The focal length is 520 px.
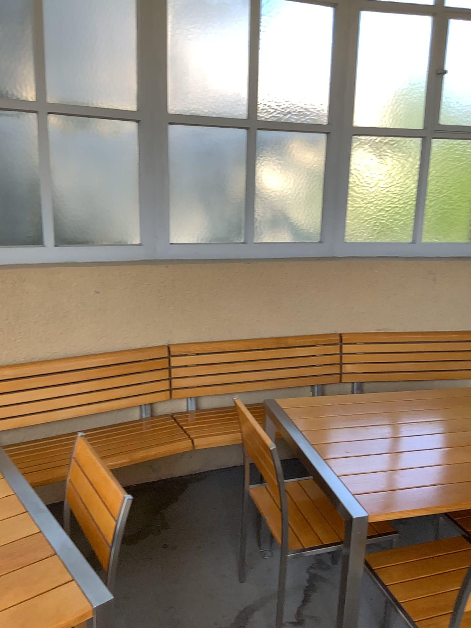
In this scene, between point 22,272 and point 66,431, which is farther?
point 66,431

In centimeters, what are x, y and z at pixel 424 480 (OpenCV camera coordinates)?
(62, 57, 172)

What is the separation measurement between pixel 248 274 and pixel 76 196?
1.03m

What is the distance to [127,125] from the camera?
9.15 feet

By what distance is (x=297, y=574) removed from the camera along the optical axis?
235 cm

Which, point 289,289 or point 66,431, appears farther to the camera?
point 289,289

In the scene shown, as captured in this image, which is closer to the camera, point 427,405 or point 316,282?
point 427,405

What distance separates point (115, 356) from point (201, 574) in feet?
3.72

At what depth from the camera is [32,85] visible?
2504mm

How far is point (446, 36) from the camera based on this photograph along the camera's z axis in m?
3.10

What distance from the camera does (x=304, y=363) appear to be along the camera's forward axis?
3166 millimetres

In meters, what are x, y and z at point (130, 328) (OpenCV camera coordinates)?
(-0.57, 0.12, 2.84)

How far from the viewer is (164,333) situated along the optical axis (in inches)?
115

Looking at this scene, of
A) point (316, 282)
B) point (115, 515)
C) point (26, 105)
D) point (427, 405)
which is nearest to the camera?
point (115, 515)

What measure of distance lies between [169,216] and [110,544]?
191 centimetres

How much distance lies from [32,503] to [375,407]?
1548 mm

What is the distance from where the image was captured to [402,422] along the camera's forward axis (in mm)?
2156

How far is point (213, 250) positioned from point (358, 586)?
1.82 m

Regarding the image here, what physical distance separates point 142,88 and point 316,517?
2.24 meters

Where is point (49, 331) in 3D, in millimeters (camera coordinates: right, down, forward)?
(-938, 122, 2646)

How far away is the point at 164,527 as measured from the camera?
2596mm

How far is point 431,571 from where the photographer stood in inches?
66.5

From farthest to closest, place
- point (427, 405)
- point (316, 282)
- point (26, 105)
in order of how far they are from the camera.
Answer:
1. point (316, 282)
2. point (26, 105)
3. point (427, 405)
